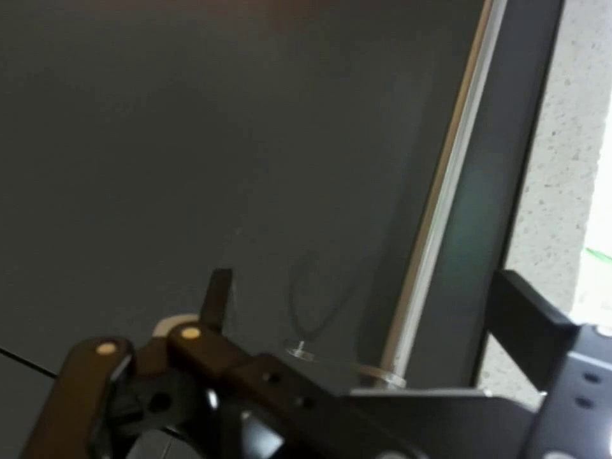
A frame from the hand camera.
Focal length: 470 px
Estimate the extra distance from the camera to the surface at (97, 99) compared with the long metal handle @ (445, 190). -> Something like 119 mm.
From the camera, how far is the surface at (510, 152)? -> Maybe 295 mm.
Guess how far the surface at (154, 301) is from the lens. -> Approximately 308 mm.
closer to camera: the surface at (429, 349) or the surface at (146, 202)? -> The surface at (429, 349) sits closer.
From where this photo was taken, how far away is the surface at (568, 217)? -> Approximately 271 mm.
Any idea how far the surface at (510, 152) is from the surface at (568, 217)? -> I get 52 mm.
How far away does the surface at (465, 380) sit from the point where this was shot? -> The depth is 252 mm.
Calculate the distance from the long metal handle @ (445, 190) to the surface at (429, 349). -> Roughly 88 mm.
